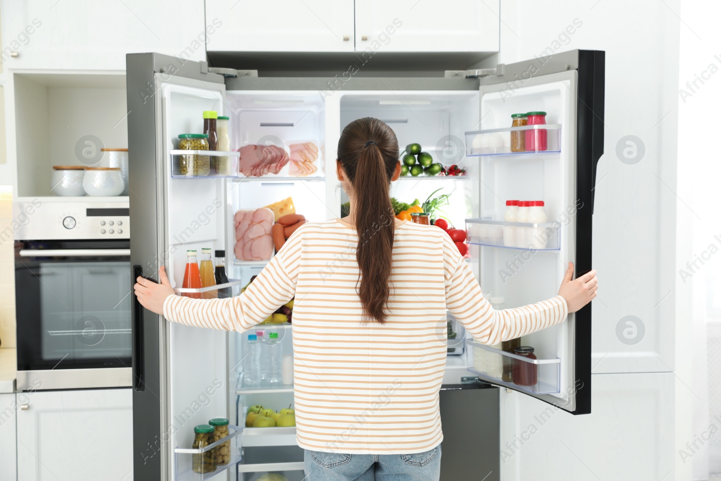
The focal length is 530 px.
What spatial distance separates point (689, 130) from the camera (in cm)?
262

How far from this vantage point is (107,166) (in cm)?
222

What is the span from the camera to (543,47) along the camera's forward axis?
189 cm

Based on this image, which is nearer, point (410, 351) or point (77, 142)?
point (410, 351)

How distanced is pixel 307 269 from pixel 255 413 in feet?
3.59

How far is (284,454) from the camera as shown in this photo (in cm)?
208

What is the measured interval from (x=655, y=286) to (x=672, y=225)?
223 millimetres

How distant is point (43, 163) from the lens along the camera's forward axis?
7.11ft

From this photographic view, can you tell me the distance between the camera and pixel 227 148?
171 centimetres

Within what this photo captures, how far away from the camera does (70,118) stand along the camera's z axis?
2.26 metres

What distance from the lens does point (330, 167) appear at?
1.89m

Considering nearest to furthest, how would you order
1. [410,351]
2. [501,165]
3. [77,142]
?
[410,351] → [501,165] → [77,142]

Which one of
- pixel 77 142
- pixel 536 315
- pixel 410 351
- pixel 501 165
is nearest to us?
pixel 410 351

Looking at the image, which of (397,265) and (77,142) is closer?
(397,265)

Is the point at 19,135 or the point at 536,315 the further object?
the point at 19,135

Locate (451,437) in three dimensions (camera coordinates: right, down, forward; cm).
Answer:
(33, 71, 191)

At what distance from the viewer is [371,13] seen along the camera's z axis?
76.0 inches

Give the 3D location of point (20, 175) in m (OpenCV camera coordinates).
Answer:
(-1.25, -0.24, 1.96)

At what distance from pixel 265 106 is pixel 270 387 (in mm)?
1070

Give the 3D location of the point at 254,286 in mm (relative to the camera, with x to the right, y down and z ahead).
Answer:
(-250, 107, 1252)

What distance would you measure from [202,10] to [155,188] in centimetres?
79

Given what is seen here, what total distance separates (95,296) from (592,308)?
1.84m

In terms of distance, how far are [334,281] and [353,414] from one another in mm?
292
